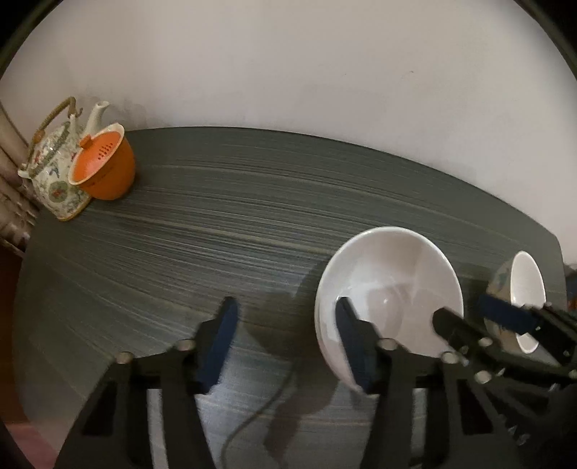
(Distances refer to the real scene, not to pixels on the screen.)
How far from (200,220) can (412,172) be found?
0.889 ft

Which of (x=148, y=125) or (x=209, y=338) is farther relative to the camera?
(x=148, y=125)

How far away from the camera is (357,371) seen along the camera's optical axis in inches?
2.78

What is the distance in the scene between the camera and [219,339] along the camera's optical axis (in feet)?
0.267

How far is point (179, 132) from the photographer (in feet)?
0.867

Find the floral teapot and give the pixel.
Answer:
[54, 170]

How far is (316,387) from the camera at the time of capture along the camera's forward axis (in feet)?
0.534

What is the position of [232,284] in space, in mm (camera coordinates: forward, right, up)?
(193, -51, -35)

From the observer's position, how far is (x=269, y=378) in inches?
6.47

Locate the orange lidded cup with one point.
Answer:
[105,170]

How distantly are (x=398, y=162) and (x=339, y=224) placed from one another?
0.458ft

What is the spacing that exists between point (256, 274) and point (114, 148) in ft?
0.706

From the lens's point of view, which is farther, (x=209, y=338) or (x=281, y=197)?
(x=281, y=197)

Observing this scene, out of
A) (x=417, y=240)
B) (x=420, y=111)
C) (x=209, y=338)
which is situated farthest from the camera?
(x=420, y=111)

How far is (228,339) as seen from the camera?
3.53 inches

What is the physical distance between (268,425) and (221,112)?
1.186 ft

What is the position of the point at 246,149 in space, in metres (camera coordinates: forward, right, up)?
(0.252, -0.053, 0.118)

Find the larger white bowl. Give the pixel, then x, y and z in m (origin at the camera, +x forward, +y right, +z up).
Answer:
[390,289], at (0.154, 0.077, -0.034)

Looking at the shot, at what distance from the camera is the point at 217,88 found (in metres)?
0.217

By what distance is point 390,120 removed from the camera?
222 mm
